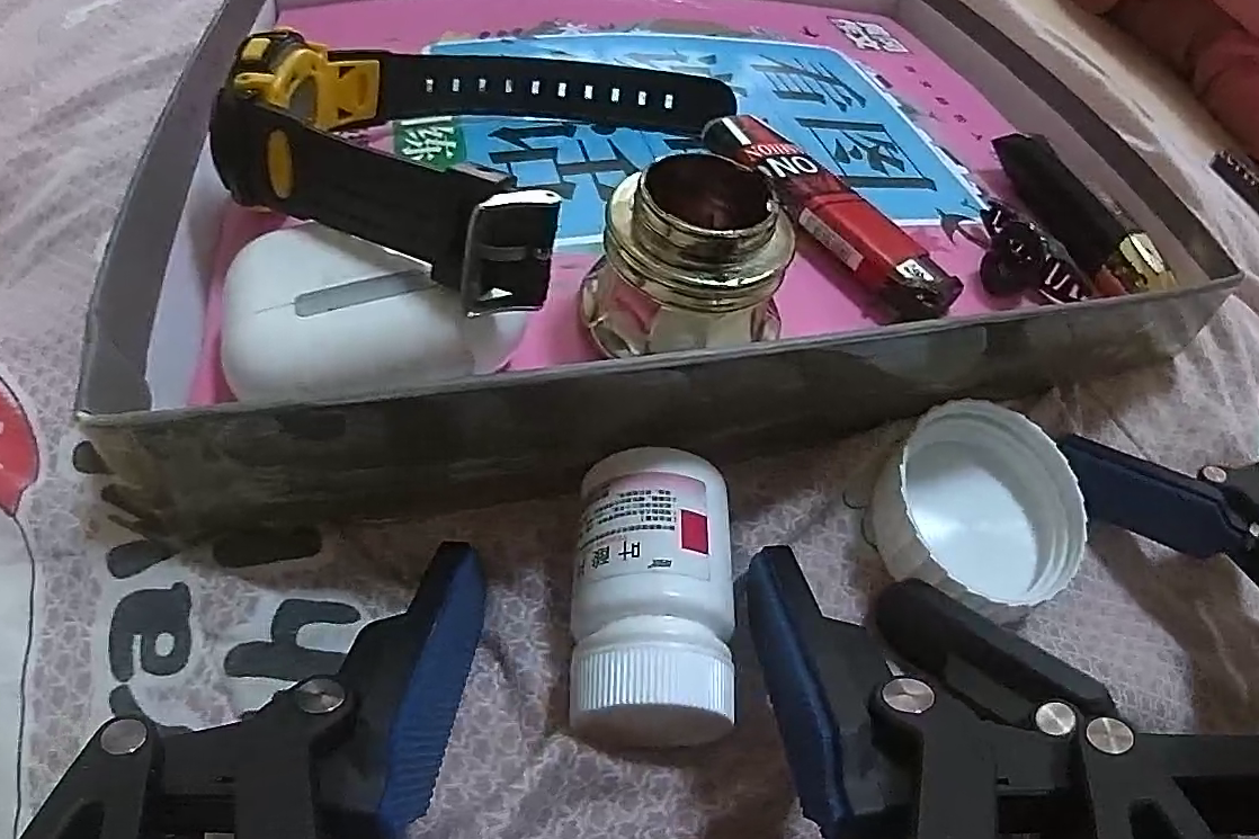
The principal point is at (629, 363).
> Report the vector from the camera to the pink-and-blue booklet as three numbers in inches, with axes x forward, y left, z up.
(9.0, -3.4, 4.0)
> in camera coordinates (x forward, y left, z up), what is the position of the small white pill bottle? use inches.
(3.8, -0.2, -1.3)
